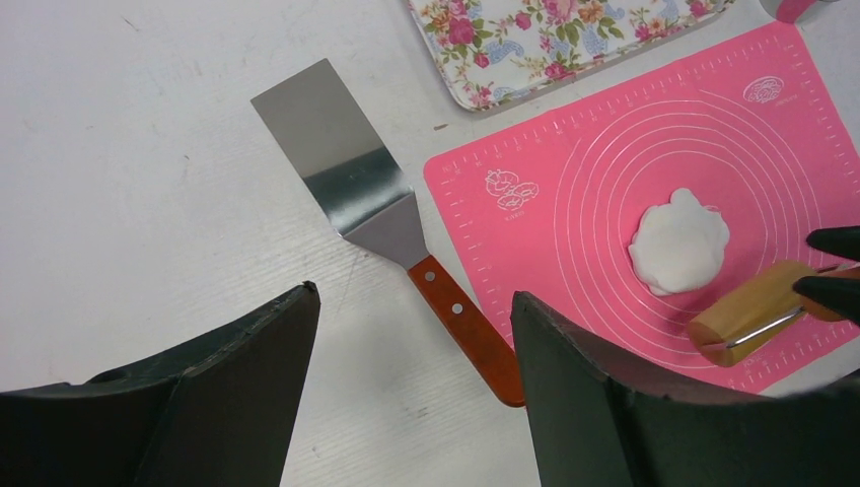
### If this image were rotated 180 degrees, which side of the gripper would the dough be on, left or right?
left

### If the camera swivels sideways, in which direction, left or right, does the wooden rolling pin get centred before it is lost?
right

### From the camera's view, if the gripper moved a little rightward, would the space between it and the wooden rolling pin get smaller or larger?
smaller

